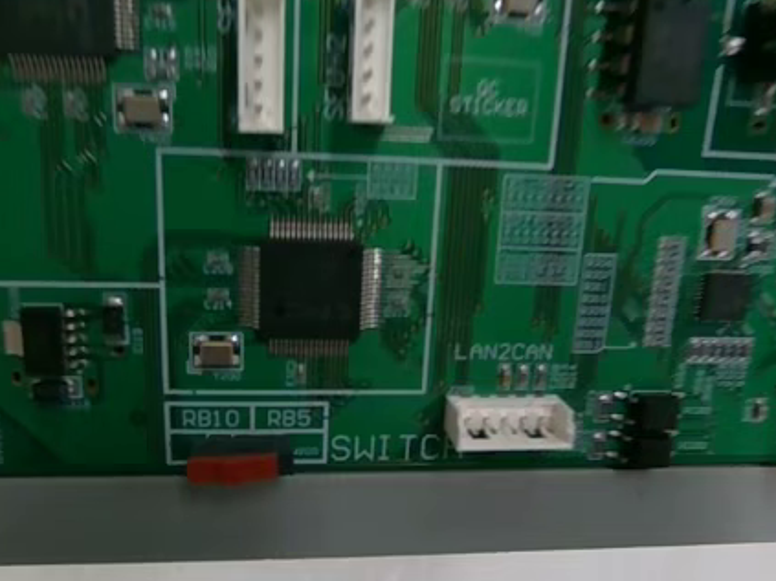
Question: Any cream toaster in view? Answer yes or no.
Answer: No

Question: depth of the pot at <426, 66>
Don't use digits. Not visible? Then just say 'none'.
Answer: none

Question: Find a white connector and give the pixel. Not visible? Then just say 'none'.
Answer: <512, 424>

